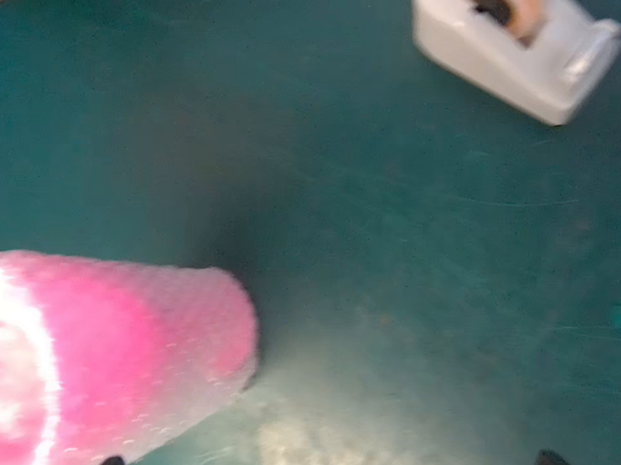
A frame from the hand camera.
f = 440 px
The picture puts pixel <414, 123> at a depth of 31 cm.
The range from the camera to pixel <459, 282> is 28 cm.
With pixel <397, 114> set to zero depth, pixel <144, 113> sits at 7 cm.
